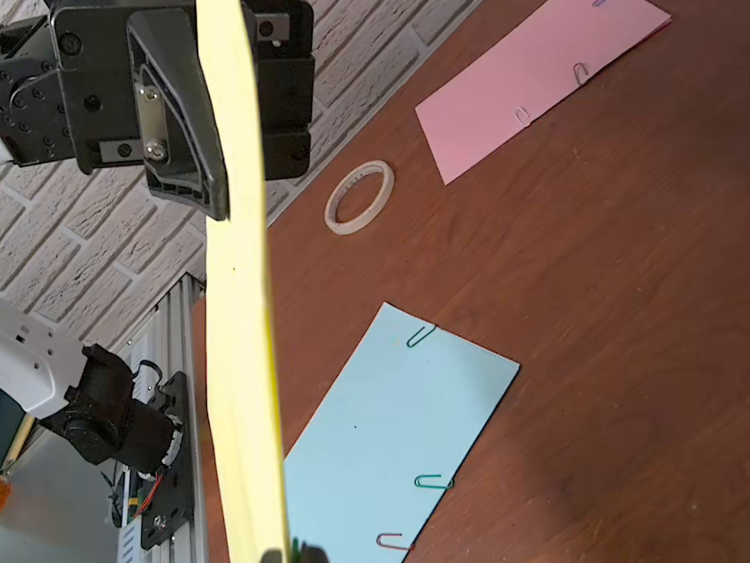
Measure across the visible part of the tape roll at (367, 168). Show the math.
True span ≈ 9.2 cm
Opposite edges: (329, 227), (389, 167)
Apparent span = √((389 - 329)² + (227 - 167)²) = 85 px
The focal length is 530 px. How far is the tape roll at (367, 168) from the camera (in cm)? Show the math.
Distance = focal length × true span / apparent span = 530 × 9.2 / 85 = 57.4 cm
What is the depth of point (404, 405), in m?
0.399
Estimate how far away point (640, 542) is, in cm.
25.6
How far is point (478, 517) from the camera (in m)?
0.317
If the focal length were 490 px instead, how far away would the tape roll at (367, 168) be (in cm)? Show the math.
Distance = focal length × true span / apparent span = 490 × 9.2 / 85 = 53.0 cm
